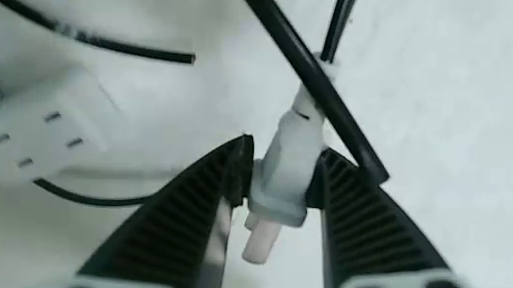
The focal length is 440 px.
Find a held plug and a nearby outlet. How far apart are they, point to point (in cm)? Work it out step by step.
Held plug: pixel (291, 139), depth ≈ 11.7 cm
Nearby outlet: pixel (42, 122), depth ≈ 15.5 cm
Gap in the image plane ≈ 8.7 cm
Depth gap = 15.5 - 11.7 = 3.8 cm
Total distance = √(gap in the image plane² + depth gap²) = √(8.7² + 3.8²) = 9.5 cm
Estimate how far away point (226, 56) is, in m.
0.16
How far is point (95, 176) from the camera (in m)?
0.18
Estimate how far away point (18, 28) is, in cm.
15.3
